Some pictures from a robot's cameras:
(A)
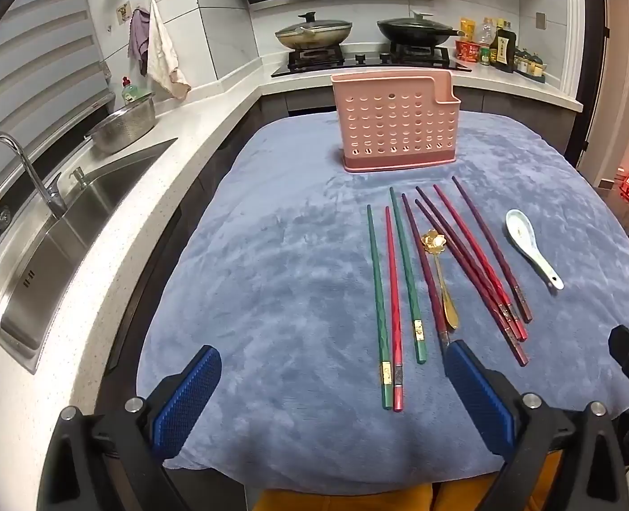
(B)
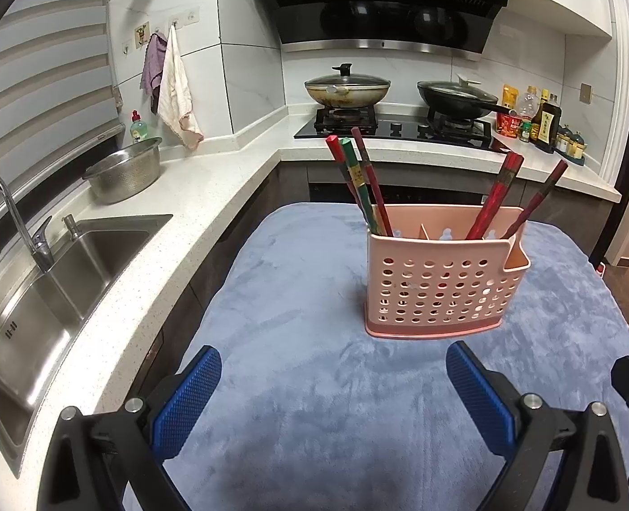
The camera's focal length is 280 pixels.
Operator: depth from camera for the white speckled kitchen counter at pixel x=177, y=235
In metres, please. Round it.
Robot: 0.44 m
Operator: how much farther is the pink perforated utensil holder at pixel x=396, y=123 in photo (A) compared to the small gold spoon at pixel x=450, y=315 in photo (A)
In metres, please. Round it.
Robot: 0.12 m
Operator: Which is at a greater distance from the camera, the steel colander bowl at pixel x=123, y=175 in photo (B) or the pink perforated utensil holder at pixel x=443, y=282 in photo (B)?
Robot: The steel colander bowl
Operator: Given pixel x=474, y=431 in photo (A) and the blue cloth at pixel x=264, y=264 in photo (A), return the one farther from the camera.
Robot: The blue cloth at pixel x=264, y=264 in photo (A)
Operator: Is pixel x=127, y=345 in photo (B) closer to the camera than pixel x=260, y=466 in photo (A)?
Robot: No
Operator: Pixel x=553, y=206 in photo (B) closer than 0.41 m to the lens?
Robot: No
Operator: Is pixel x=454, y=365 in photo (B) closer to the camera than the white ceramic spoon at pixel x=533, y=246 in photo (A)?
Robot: Yes
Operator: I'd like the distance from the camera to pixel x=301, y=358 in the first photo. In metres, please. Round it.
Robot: 0.23 m
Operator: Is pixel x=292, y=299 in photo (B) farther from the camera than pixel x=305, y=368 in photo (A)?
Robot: Yes
